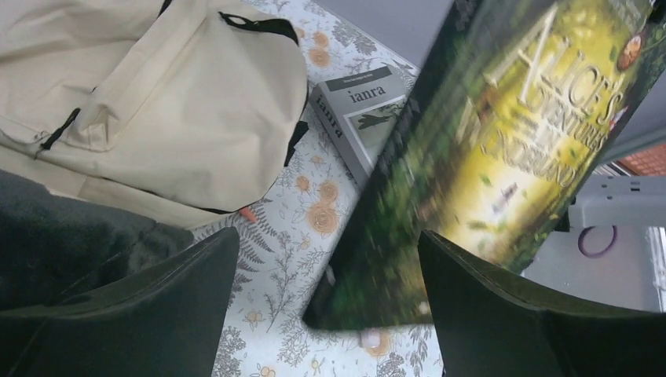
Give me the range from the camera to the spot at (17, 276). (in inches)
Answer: 8 in.
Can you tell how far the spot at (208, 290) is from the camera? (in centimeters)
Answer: 11 cm.
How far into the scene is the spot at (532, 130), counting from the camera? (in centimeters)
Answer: 16 cm.
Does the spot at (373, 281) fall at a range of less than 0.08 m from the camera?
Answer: No.
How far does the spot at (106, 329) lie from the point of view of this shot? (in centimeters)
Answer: 6 cm.
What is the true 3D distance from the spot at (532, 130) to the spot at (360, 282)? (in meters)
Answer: 0.11 m.
